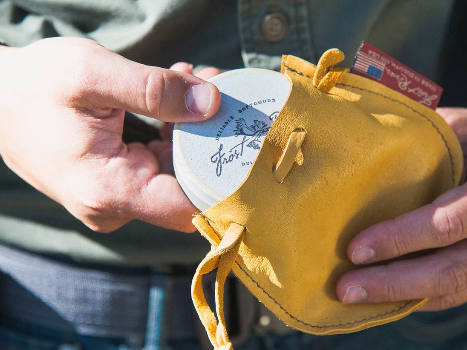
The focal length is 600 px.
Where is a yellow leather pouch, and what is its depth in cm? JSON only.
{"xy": [322, 202], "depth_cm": 33.5}
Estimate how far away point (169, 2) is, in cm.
38.9
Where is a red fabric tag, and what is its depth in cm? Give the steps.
Pixel: (395, 76)
Opposite edges: (357, 55), (439, 98)
Size in pixels = √((439 - 357)² + (98 - 55)²) = 93 px
True size ≈ 5.8 cm
Distance = focal length · true size / size in pixels = 600 · 5.8 / 93 = 37.4 cm
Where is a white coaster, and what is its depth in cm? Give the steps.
Pixel: (228, 134)
Opposite edges: (188, 197), (270, 70)
Size in pixels = √((270 - 188)² + (197 - 70)²) = 151 px
True size ≈ 8.6 cm
Distance = focal length · true size / size in pixels = 600 · 8.6 / 151 = 34.2 cm
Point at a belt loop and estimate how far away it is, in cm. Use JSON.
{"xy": [157, 323], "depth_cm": 44.3}
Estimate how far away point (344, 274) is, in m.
0.364
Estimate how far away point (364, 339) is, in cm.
49.7
